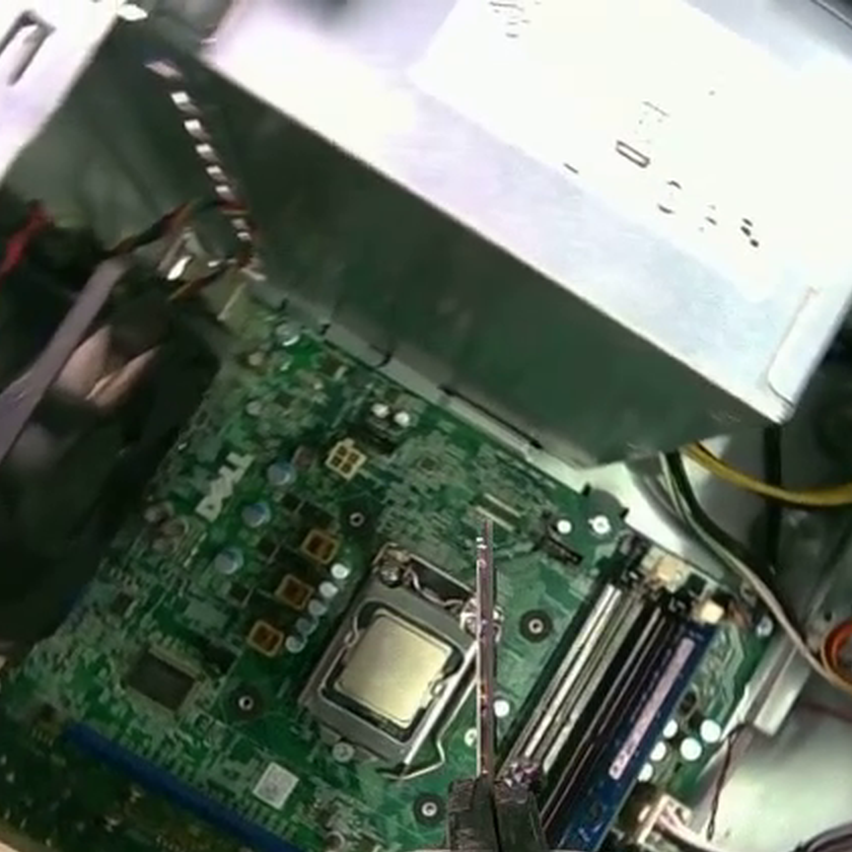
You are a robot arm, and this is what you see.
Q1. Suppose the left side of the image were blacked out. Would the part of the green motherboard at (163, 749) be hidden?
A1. Yes

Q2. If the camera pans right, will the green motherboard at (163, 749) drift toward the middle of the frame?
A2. No

